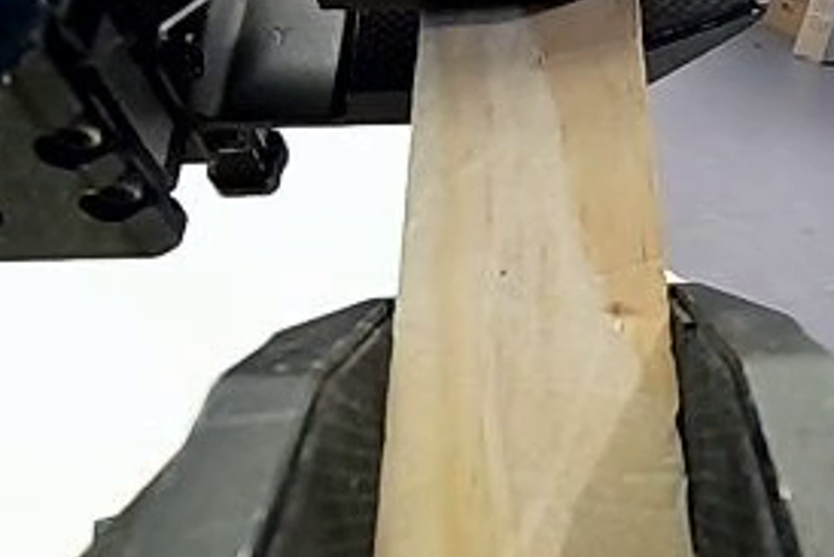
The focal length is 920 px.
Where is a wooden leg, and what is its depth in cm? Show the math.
Position in the image: (534, 482)
Edges: (396, 346), (666, 322)
Apparent span = sqrt((666 - 396)**2 + (346 - 322)**2) = 271 px
Actual span ~ 2.7 cm
Depth = focal length * actual span / apparent span = 920 * 2.7 / 271 = 9.2 cm
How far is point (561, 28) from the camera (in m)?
0.108
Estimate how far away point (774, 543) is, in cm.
6.0
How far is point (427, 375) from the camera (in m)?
0.090
